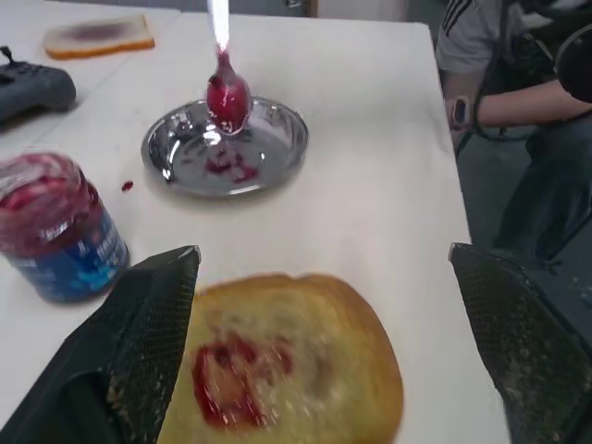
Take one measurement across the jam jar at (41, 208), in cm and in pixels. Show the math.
Actual size ≈ 8.8 cm
Opposite edges: (15, 158), (88, 296)
Size in the image = √((88 - 15)² + (296 - 158)²) = 156 px
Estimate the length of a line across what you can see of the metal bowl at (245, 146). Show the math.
Actual size ≈ 13.6 cm
Opposite edges: (141, 152), (306, 144)
Size in the image = √((306 - 141)² + (152 - 144)²) = 165 px
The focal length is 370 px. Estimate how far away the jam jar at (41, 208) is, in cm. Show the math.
Distance from the camera = focal length × actual size / size in the image = 370 × 8.8 / 156 = 20.9 cm
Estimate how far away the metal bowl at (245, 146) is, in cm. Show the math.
Distance from the camera = focal length × actual size / size in the image = 370 × 13.6 / 165 = 30.5 cm
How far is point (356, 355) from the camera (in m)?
0.19
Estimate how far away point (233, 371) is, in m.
0.18
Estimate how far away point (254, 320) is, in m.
0.20
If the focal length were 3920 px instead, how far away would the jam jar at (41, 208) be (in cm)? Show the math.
Distance from the camera = focal length × actual size / size in the image = 3920 × 8.8 / 156 = 221.1 cm
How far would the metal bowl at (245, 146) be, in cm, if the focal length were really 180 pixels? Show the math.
Distance from the camera = focal length × actual size / size in the image = 180 × 13.6 / 165 = 14.8 cm
